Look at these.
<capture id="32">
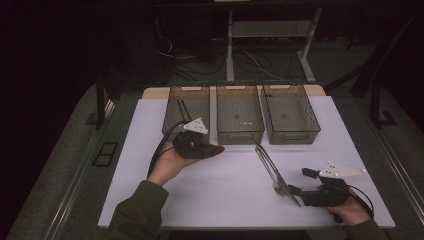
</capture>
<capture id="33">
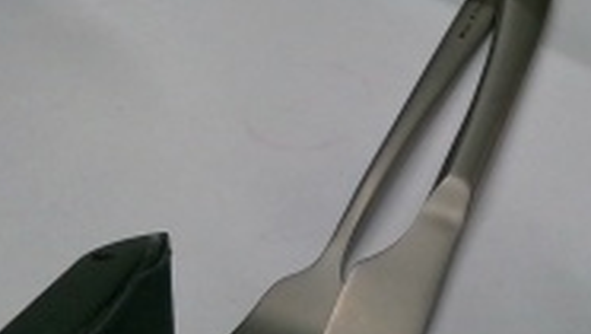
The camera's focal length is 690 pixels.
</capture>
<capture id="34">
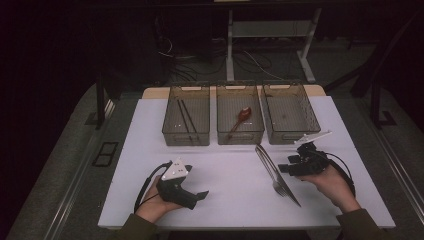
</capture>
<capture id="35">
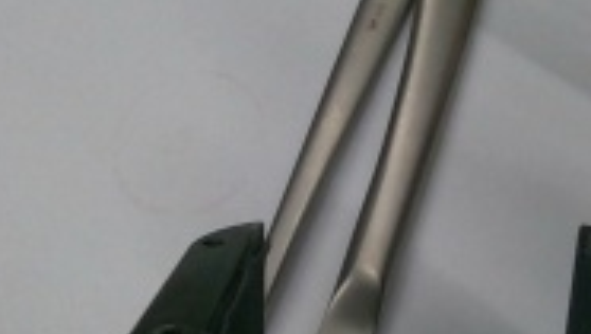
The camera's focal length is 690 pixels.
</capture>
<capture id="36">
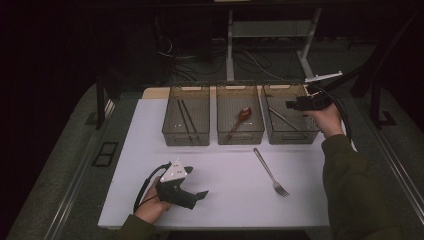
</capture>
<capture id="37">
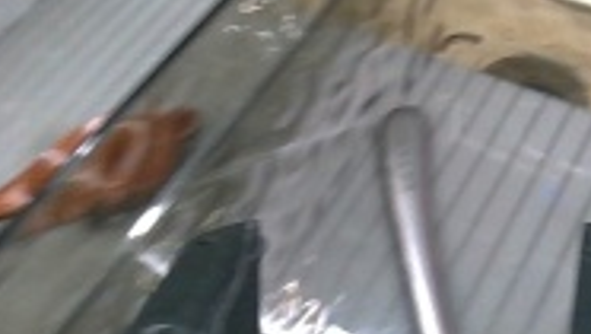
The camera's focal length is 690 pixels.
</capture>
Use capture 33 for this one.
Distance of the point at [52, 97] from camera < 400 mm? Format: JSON {"estimate": true}
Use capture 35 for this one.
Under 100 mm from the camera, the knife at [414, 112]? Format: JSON {"estimate": false}
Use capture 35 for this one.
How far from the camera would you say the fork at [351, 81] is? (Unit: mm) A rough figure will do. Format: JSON {"estimate_mm": 169}
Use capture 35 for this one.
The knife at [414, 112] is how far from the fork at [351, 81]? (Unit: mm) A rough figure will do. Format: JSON {"estimate_mm": 18}
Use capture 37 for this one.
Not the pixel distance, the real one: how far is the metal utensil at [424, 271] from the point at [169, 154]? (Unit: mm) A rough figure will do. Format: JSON {"estimate_mm": 86}
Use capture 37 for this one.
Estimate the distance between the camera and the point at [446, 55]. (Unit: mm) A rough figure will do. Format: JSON {"estimate_mm": 276}
